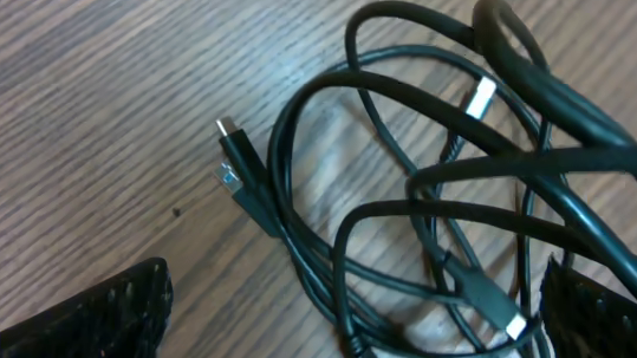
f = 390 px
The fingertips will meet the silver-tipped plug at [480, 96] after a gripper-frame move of fifty-nine millimetres to the right, eleven millimetres up and one hundred eleven millimetres forward.
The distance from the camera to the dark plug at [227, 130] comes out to one hundred sixty-six millimetres.
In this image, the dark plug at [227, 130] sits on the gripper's left.
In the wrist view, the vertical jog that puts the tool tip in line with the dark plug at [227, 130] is five millimetres up.
